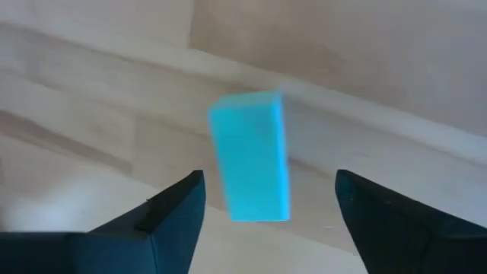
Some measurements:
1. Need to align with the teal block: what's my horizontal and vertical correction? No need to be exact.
Slide 1 centimeter left and 3 centimeters up.
